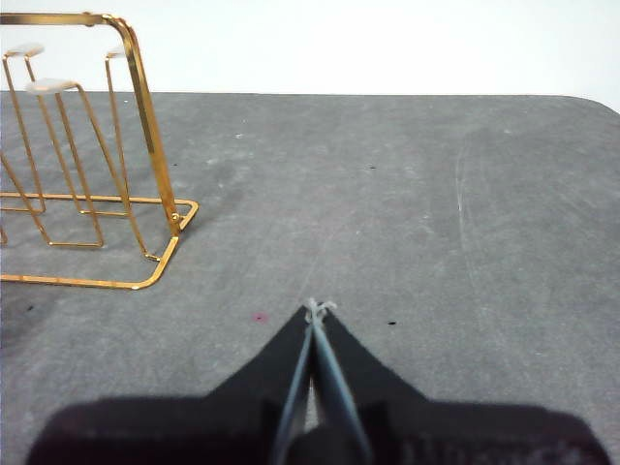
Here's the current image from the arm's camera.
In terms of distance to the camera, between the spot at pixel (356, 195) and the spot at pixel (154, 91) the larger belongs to the spot at pixel (154, 91).
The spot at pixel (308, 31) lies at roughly 677 millimeters from the camera.
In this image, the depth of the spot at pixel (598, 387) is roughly 252 millimeters.
